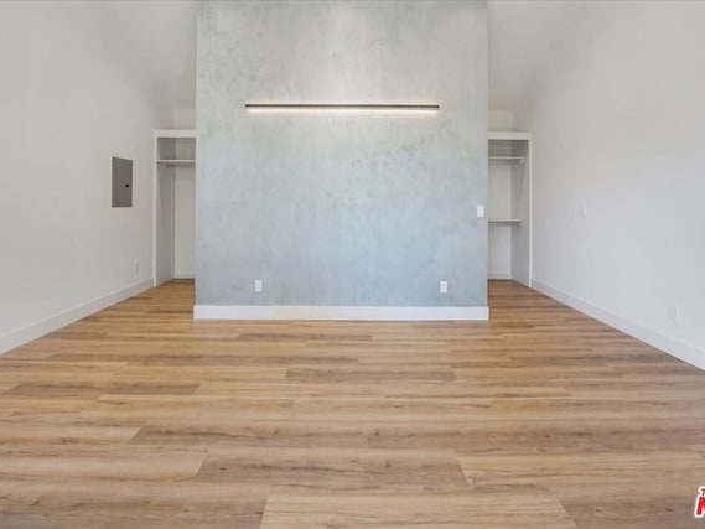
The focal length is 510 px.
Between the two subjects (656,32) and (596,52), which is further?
(596,52)

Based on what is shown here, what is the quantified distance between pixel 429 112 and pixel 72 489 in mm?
4594

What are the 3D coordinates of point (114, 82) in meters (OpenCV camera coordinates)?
(-2.78, -2.13, 6.02)

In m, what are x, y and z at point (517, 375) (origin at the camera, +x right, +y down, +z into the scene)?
(1.14, 0.77, 3.52)

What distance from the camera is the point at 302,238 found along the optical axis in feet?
17.9

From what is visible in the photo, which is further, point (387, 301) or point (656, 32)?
point (387, 301)

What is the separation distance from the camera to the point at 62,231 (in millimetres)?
4906

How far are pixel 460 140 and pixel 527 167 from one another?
2.82 m

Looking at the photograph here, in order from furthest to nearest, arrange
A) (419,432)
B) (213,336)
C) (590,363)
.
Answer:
1. (213,336)
2. (590,363)
3. (419,432)

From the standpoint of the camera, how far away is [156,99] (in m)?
7.36

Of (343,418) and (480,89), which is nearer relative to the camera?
(343,418)

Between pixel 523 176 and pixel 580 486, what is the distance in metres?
6.55

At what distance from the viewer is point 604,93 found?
515cm

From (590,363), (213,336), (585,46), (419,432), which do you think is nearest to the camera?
(419,432)

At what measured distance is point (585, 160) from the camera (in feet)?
18.6

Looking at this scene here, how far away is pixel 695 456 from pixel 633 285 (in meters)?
2.62

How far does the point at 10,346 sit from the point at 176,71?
14.5ft

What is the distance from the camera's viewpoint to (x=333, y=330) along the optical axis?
4.99 metres

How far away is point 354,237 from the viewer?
215 inches

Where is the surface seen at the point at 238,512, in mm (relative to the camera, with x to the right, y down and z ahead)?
(-417, 908, 1878)

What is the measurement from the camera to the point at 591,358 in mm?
3948

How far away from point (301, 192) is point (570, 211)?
10.8 feet

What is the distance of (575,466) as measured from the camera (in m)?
2.21
